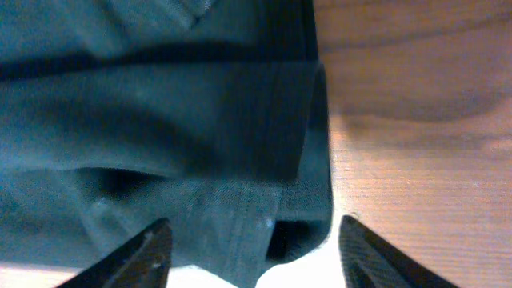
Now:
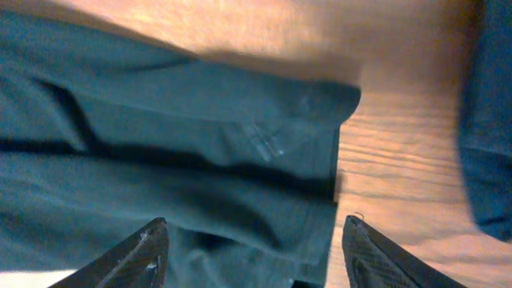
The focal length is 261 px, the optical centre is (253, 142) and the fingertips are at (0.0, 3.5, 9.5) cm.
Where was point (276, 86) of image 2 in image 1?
out of view
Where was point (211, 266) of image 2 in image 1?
[130, 219]
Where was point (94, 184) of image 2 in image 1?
out of view
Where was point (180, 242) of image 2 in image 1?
[76, 190]
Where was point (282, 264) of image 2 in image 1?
[251, 197]
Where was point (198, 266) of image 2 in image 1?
[112, 222]
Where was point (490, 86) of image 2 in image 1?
out of view
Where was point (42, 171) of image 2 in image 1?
out of view
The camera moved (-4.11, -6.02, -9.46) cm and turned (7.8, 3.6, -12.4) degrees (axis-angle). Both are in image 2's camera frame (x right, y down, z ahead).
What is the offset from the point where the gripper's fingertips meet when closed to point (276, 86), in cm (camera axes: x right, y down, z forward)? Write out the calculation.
Match in image 1: out of view, so can't triangulate
Estimated depth: about 20.9 cm
Right of the camera = (x - centre x) * depth / focal length = (276 - 253) * 20.9 / 261 = 1.8 cm
Down from the camera = (y - centre y) * depth / focal length = (86 - 142) * 20.9 / 261 = -4.5 cm
From the fingertips = (right, down, depth) - fingertips = (1.8, -4.5, 20.9) - (0.0, 3.5, 9.5) = (1.8, -8.0, 11.4) cm
Between the fingers? no
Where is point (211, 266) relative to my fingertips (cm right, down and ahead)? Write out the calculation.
Match in image 1: (130, 219)
Lens distortion: small
Without the rotation = (130, 219) rotated by (-7.8, -3.6, 12.4) degrees = (84, 230)
Disparity in x = 84 - 211 = -127 px
Pixels from centre = 84 - 253 = -169 px
Depth = (focal length * move right - pixels from centre * move ahead) / disparity = (261 * (-4.11) - (-169) * (-9.46)) / (-127) = (-1072.71 - 1598.74) / (-127) = -2671.45 / (-127) = 21.0 cm
Right of the camera = (x - centre x) * depth / focal length = (211 - 253) * 21.0 / 261 = -3.4 cm
Down from the camera = (y - centre y) * depth / focal length = (266 - 142) * 21.0 / 261 = 10.0 cm
From the fingertips = (right, down, depth) - fingertips = (-3.4, 10.0, 21.0) - (0.0, 3.5, 9.5) = (-3.4, 6.5, 11.5) cm
Between the fingers? no
